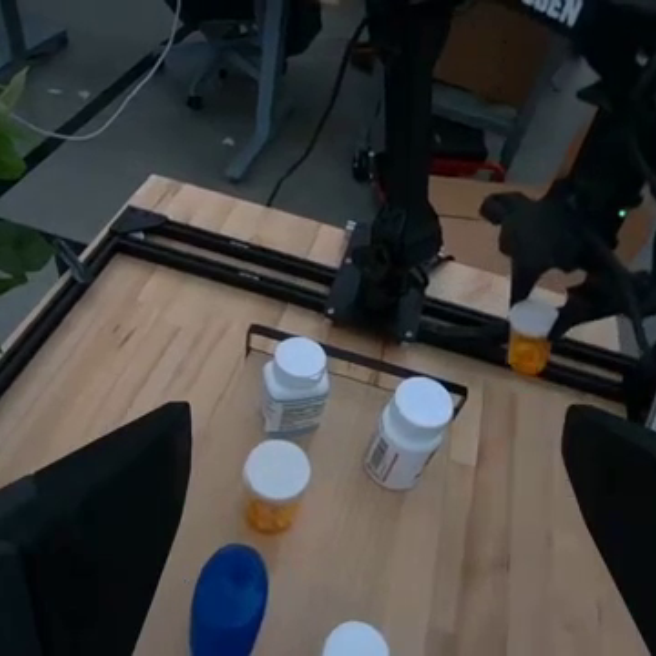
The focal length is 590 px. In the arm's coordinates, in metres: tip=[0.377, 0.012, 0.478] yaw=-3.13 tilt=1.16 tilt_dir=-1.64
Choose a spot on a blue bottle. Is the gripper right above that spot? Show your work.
Blue bottle: pixel (228, 607)
Where the gripper would land: below the image
Offset right in the image ≈ -0.025 m
Offset up in the image ≈ 0.059 m
Image right, in the arm's axes = (cos(yaw), sin(yaw)) = (cos(-3.13), sin(-3.13)) = (-1.000, -0.012)
Image up, in the arm's axes = (-sin(yaw), cos(yaw)) = (0.012, -1.000)
Move = offset right × image right + offset up × image up = -0.025 × (-1.000, -0.012) + 0.059 × (0.012, -1.000) = (0.026, -0.059) m
Target = tip + move = (0.377, 0.012) + (0.026, -0.059) = (0.403, -0.047) m
Distance to move = √(0.026² + (-0.059)²) = 0.064 m
Lined up (within 0.02 m)? 0.064 ≥ 0.02, so no
